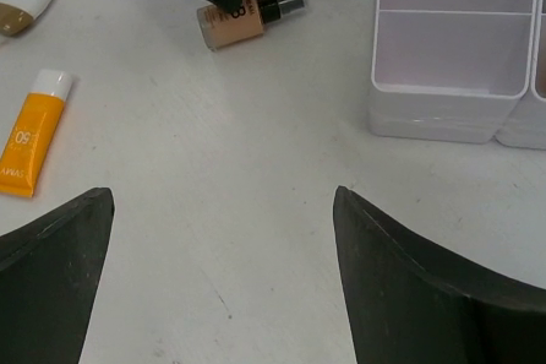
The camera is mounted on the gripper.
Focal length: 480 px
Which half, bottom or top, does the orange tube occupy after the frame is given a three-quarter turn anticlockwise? top
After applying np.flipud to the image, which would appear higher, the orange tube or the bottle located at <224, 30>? the orange tube
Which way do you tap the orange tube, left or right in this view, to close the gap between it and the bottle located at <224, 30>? right
